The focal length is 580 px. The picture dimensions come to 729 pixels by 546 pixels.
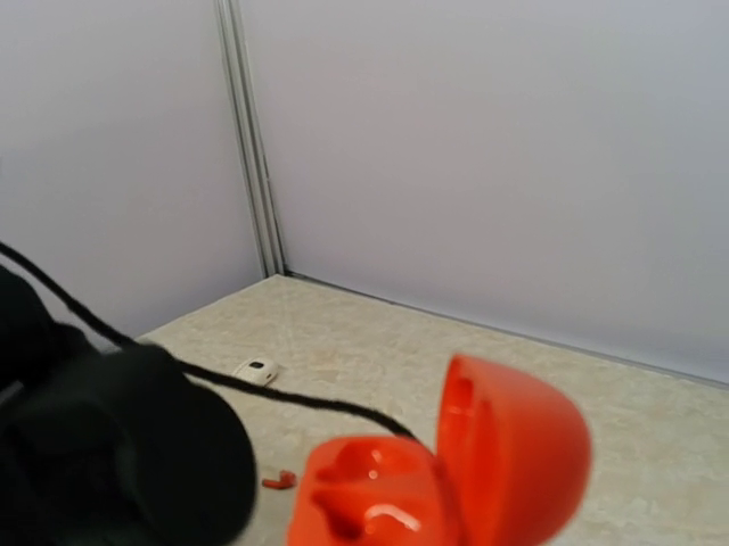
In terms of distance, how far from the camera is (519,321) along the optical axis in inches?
29.32

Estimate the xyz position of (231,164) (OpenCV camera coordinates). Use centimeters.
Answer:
(-22.1, -19.0, 99.1)

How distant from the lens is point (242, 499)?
187mm

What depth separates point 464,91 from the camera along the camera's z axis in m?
0.685

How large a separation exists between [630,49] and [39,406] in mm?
588

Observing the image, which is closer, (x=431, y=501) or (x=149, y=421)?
(x=431, y=501)

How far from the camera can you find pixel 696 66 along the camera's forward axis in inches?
19.42

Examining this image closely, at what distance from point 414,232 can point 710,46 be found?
45.7 cm

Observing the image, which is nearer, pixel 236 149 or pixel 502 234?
pixel 502 234

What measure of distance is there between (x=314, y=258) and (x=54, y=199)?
43.9cm

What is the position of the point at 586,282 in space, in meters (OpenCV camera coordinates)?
(0.268, 0.011, 0.659)

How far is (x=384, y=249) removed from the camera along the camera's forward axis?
87.7 cm

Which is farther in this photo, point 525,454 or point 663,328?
point 663,328

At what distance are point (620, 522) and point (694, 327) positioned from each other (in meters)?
0.273

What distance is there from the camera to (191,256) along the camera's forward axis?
96.1 cm

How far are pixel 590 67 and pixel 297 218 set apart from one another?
1.868 feet

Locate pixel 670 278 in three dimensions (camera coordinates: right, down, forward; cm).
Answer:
(33.7, 0.5, 58.3)

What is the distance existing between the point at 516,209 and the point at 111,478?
61.4cm

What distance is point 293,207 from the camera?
1000mm

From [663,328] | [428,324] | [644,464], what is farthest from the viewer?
[428,324]

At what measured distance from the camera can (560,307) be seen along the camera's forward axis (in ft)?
2.282

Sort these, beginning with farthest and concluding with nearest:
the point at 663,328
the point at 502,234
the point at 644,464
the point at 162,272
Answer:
the point at 162,272, the point at 502,234, the point at 663,328, the point at 644,464

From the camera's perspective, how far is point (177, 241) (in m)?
0.934
